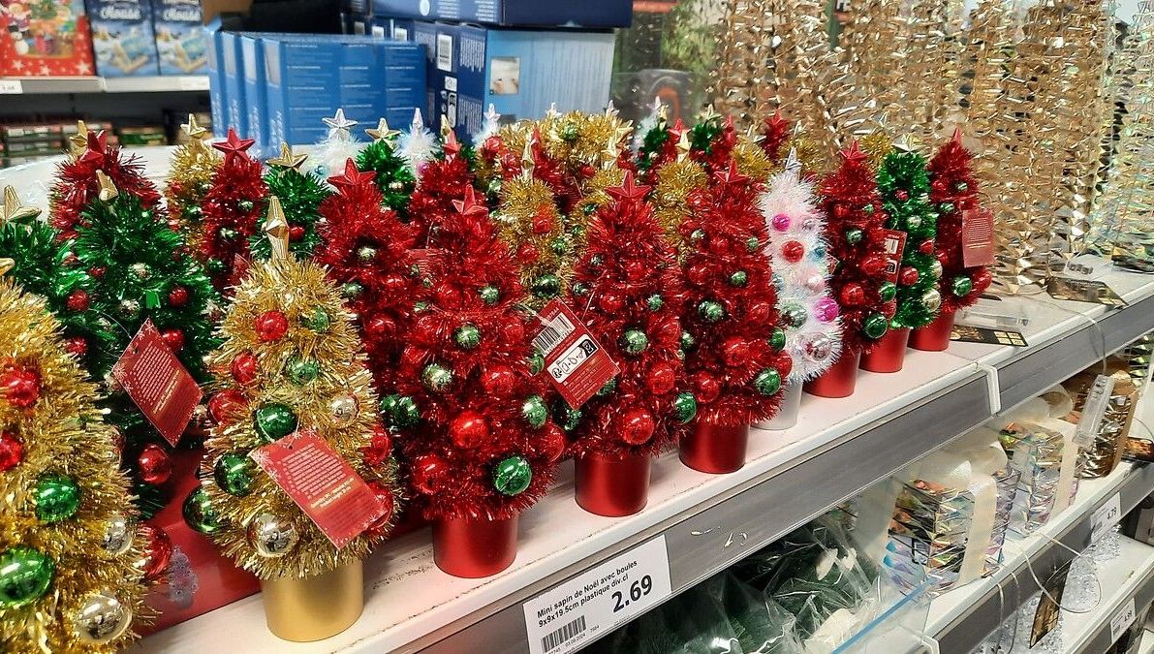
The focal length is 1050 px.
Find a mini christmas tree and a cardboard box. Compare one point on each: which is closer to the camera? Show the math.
Mini christmas tree: pixel (283, 400), depth ≈ 46.7 cm
Cardboard box: pixel (513, 72), depth ≈ 105.3 cm
Depths: 46.7 < 105.3
Closer: mini christmas tree
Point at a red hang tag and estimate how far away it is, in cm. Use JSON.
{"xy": [321, 484], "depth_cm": 46.5}
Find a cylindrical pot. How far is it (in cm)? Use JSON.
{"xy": [314, 604], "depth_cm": 50.6}
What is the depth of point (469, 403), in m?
0.506
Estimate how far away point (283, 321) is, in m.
0.463
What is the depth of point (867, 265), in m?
0.762
